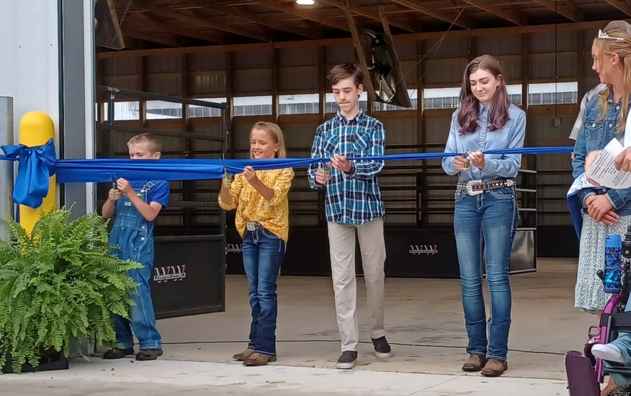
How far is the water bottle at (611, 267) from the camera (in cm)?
304.9
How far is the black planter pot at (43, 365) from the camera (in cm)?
460.9
